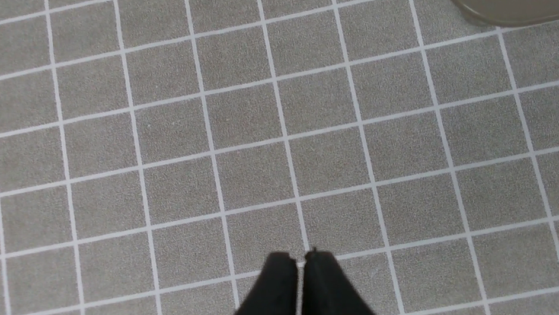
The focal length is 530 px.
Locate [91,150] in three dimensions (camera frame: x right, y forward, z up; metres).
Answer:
(-0.121, 0.347, 0.004)

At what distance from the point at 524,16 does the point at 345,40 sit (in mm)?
121

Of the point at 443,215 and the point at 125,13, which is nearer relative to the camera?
the point at 443,215

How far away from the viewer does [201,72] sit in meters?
0.348

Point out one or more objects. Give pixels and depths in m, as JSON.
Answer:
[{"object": "box", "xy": [528, 6], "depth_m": 0.242}]

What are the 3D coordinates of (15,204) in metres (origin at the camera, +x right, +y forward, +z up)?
(-0.169, 0.347, -0.030)

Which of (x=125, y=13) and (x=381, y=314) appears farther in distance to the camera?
(x=125, y=13)

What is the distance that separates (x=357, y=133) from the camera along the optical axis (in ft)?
1.086

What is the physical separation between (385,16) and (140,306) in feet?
0.776

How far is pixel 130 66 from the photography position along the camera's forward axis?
354 mm

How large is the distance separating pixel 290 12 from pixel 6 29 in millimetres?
192

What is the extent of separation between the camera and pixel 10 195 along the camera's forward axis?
0.348 m

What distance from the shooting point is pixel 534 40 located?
12.94 inches

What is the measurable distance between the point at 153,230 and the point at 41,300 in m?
0.081

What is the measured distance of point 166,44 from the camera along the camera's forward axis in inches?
13.92

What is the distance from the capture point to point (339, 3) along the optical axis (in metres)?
0.346

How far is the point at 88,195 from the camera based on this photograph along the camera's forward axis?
1.124 feet
